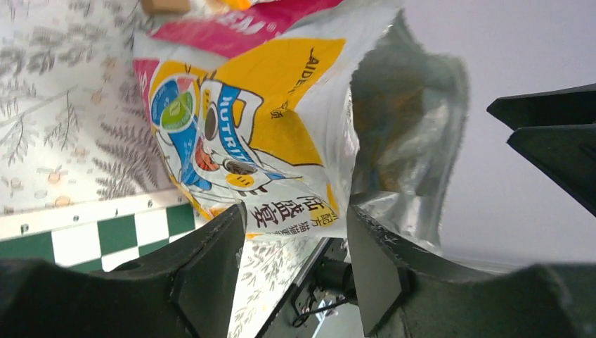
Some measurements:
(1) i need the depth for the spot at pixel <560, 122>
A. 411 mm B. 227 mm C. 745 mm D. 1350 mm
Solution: B
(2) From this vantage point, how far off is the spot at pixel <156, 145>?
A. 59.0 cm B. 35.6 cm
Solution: B
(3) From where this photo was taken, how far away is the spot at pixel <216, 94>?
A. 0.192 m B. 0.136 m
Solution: A
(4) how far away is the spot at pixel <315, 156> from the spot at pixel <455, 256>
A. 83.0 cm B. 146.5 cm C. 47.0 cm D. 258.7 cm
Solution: A
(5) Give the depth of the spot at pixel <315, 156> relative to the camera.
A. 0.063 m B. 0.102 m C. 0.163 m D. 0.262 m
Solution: C
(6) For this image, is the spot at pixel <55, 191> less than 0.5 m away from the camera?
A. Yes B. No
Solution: A
